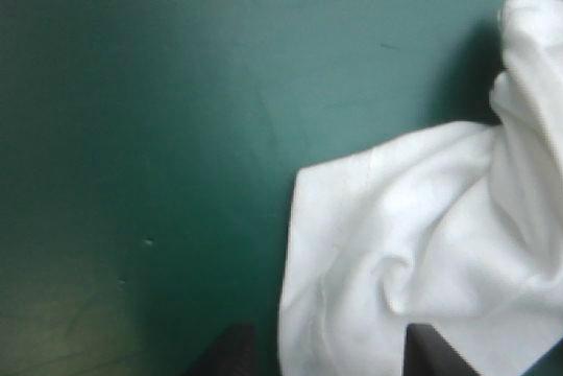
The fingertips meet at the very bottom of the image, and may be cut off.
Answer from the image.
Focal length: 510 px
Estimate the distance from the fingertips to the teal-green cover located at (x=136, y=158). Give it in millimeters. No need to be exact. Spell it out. seventy-two millimetres
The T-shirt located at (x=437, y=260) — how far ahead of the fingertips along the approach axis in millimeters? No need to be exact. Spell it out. nineteen millimetres
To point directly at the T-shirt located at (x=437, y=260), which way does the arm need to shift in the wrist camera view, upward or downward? up
